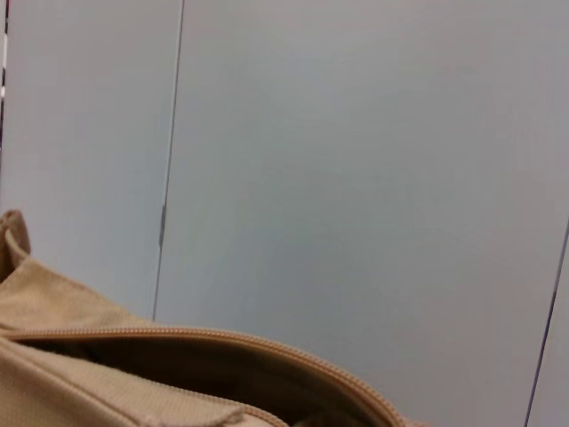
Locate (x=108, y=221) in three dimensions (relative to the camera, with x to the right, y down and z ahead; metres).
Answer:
(-0.228, 0.009, 0.675)

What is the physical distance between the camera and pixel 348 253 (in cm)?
45.8

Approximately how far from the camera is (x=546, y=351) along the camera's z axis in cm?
36.3

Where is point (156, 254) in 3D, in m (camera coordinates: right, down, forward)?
(-0.154, 0.046, 0.617)

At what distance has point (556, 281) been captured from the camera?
36.0 cm

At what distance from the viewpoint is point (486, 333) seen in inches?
15.37

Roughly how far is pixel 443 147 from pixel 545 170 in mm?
73

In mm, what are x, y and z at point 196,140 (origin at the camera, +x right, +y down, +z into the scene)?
(-99, -78, 570)

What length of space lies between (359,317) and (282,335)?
89mm

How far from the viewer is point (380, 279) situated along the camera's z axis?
44.1 cm

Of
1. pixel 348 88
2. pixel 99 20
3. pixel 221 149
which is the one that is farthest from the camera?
pixel 99 20

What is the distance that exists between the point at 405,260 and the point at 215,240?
21.4 centimetres

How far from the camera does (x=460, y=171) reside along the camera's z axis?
39.6 centimetres

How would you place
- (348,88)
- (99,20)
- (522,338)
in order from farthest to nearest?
1. (99,20)
2. (348,88)
3. (522,338)

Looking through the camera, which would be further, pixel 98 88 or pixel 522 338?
pixel 98 88

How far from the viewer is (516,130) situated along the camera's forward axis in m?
0.371

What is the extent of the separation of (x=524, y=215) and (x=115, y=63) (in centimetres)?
50.3

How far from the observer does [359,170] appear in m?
0.448

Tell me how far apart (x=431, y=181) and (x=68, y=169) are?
0.518 metres

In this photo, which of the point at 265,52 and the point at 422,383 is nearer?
the point at 422,383

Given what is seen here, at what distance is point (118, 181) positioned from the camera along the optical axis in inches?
25.88

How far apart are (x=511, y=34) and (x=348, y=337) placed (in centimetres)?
26.6

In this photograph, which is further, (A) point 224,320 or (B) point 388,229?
(A) point 224,320
